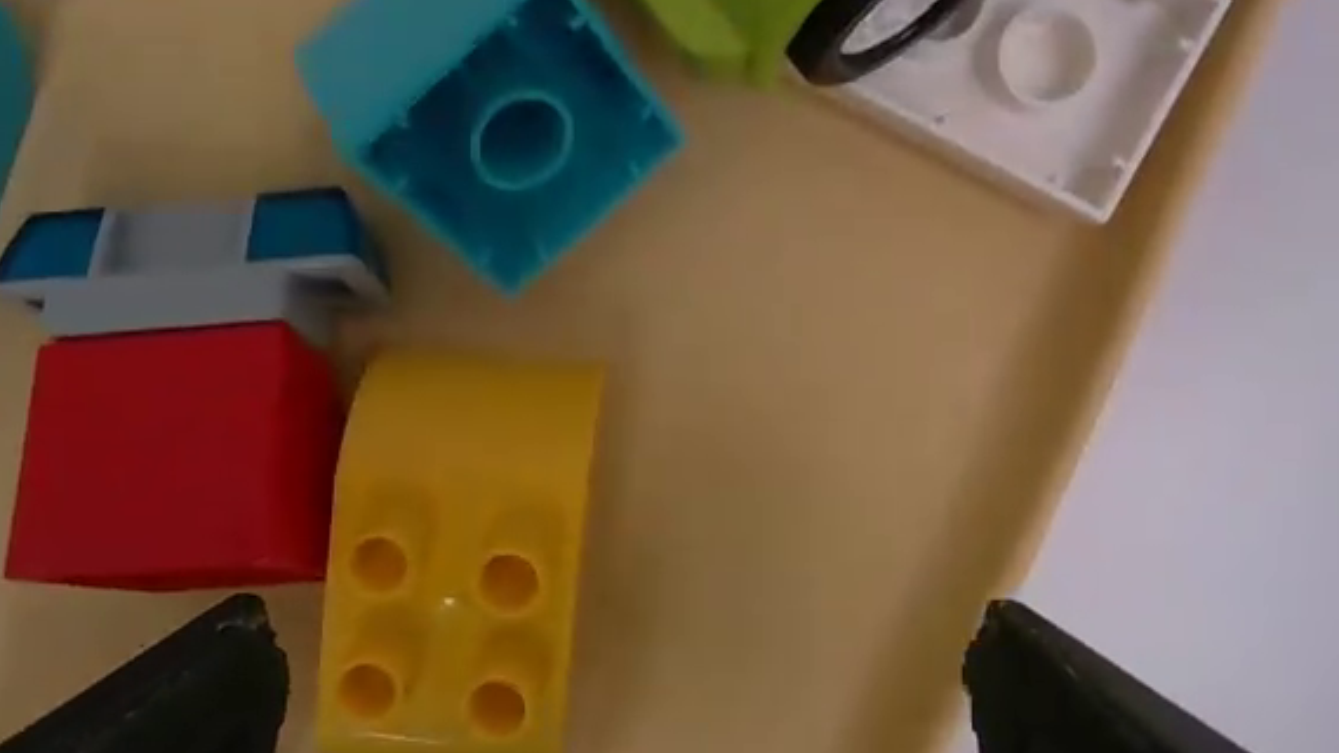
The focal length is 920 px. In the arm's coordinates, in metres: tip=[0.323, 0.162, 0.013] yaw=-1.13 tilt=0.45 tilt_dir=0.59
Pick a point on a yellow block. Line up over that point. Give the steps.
Yellow block: pixel (460, 617)
Where the gripper would land: (639, 549)
Error right in the picture ≈ -0.021 m
Error up in the picture ≈ -0.003 m
Picture right, in the arm's axes = (cos(yaw), sin(yaw)) = (cos(-1.13), sin(-1.13)) = (0.427, -0.904)
Picture up, in the arm's axes = (-sin(yaw), cos(yaw)) = (0.904, 0.427)
Move = error right * picture right + error up * picture up = -0.021 * (0.427, -0.904) + (-0.003) * (0.904, 0.427) = (-0.012, 0.018) m
Goal = tip + move = (0.323, 0.162) + (-0.012, 0.018) = (0.311, 0.180) m
Length of the move = sqrt((-0.012)^2 + 0.018^2) = 0.022 m
Already lined up (within 0.02 m)? 0.022 >= 0.02, so no
